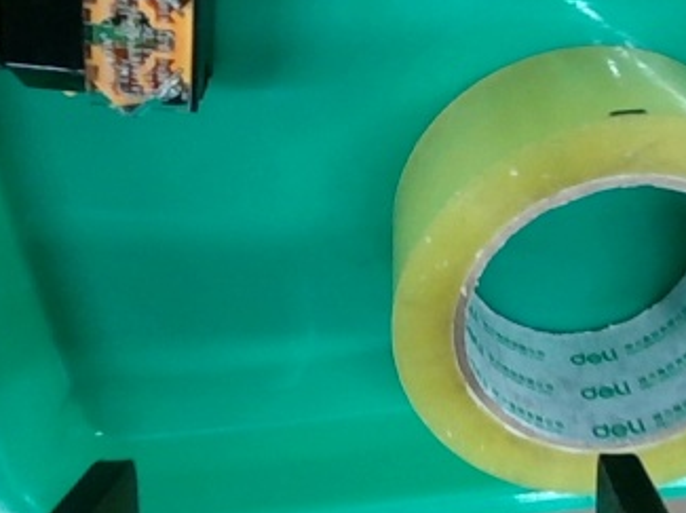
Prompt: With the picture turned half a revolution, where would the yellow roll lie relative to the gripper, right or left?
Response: Left.

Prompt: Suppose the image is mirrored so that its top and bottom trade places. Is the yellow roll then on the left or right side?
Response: Right.

